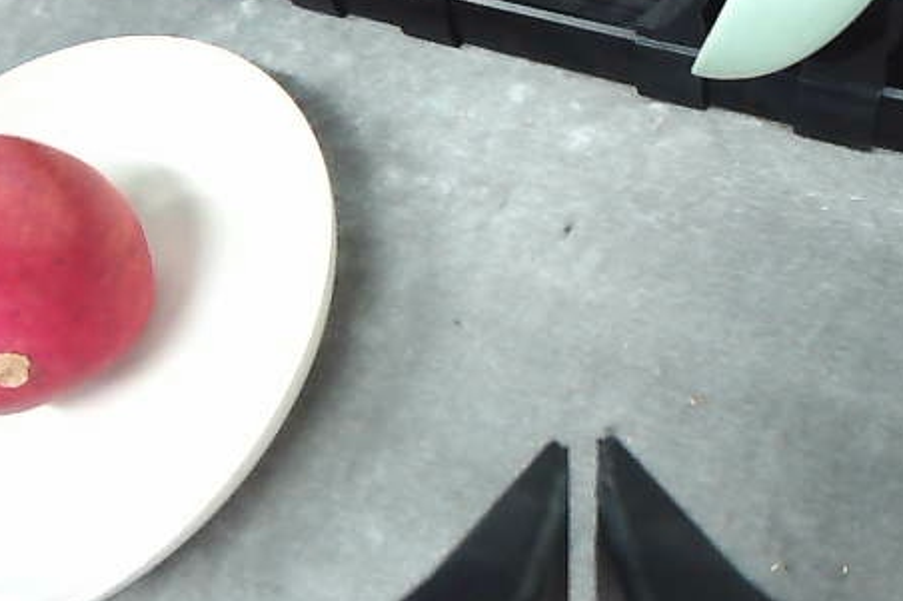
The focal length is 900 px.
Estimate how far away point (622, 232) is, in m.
0.264
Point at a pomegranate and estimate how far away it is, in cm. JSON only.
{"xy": [36, 272], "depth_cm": 23.7}
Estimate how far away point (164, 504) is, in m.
0.253
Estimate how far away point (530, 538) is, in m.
0.095
